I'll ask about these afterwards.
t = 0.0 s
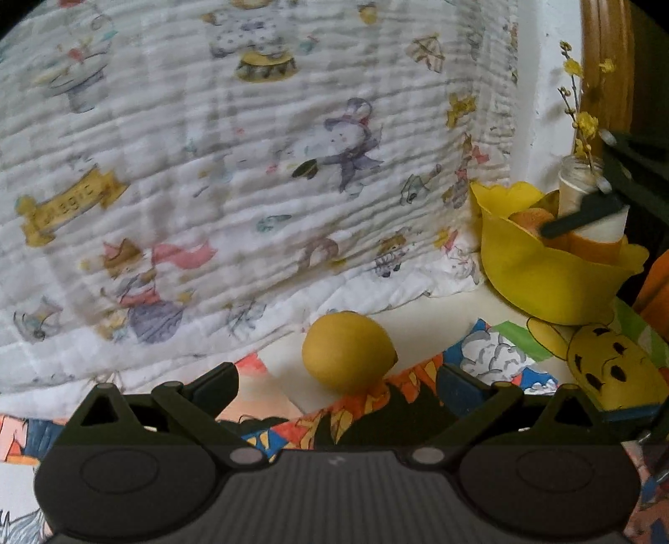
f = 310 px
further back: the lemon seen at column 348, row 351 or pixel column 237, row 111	the lemon seen at column 348, row 351
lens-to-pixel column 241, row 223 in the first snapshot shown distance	7.3 in
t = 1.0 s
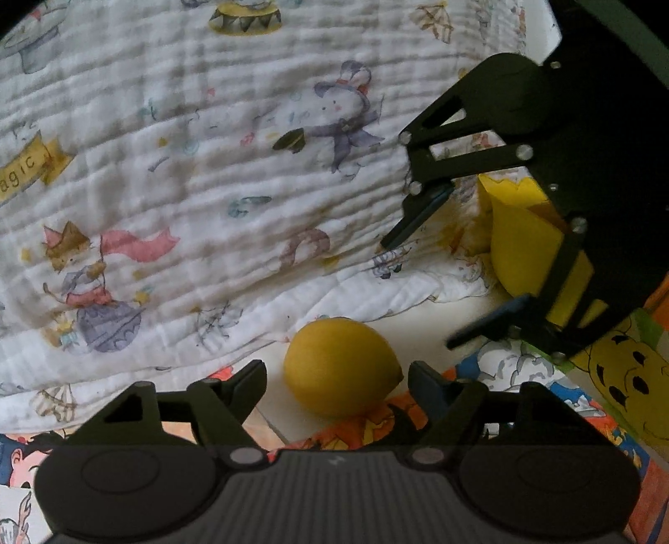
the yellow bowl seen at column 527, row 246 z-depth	8.5 in
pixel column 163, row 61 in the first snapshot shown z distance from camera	4.3 in
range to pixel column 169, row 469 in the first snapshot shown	1.9 in
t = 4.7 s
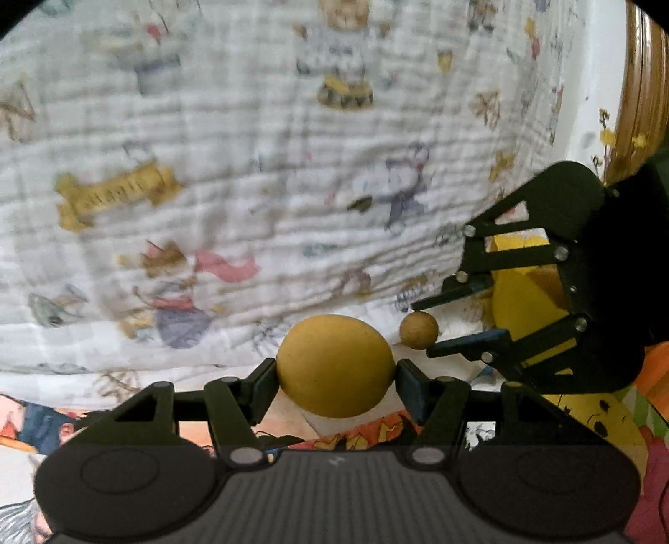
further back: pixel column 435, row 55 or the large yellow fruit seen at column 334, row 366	pixel column 435, row 55
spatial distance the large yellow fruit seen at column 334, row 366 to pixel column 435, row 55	8.0 in
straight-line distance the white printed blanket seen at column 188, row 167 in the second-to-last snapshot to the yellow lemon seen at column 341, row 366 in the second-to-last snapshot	4.9 in
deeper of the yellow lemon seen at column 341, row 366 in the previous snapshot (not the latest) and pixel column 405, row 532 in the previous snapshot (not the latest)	the yellow lemon seen at column 341, row 366 in the previous snapshot (not the latest)
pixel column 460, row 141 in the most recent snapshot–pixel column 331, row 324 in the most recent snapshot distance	6.9 in
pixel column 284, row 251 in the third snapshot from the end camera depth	8.5 in
